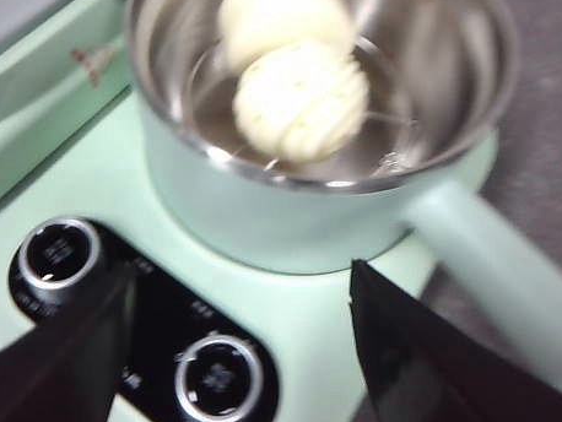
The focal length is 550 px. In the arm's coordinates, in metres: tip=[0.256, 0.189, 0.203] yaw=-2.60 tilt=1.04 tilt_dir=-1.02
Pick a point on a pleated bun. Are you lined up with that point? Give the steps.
Pleated bun: at (302, 98)
Going straight down, the gripper lands at: (244, 406)
Error right in the picture ≈ 0.023 m
Error up in the picture ≈ 0.102 m
Picture right, in the arm's axes = (cos(yaw), sin(yaw)) = (cos(-2.60), sin(-2.60)) = (-0.857, -0.516)
Picture up, in the arm's axes = (-sin(yaw), cos(yaw)) = (0.516, -0.857)
Move = error right × picture right + error up × picture up = 0.023 × (-0.857, -0.516) + 0.102 × (0.516, -0.857) = (0.033, -0.099) m
New position = tip + move = (0.256, 0.189) + (0.033, -0.099) = (0.289, 0.090) m
Length of the move = √(0.033² + (-0.099)²) = 0.104 m
Lined up (within 0.02 m)? 0.104 ≥ 0.02, so no
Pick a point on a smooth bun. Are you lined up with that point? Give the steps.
Smooth bun: at (281, 7)
Going straight down, the gripper lands at: (244, 406)
Error right in the picture ≈ 0.016 m
Error up in the picture ≈ 0.150 m
Picture right, in the arm's axes = (cos(yaw), sin(yaw)) = (cos(-2.60), sin(-2.60)) = (-0.857, -0.516)
Picture up, in the arm's axes = (-sin(yaw), cos(yaw)) = (0.516, -0.857)
Move = error right × picture right + error up × picture up = 0.016 × (-0.857, -0.516) + 0.150 × (0.516, -0.857) = (0.064, -0.137) m
New position = tip + move = (0.256, 0.189) + (0.064, -0.137) = (0.320, 0.052) m
Length of the move = √(0.064² + (-0.137)²) = 0.151 m
Lined up (within 0.02 m)? 0.151 ≥ 0.02, so no
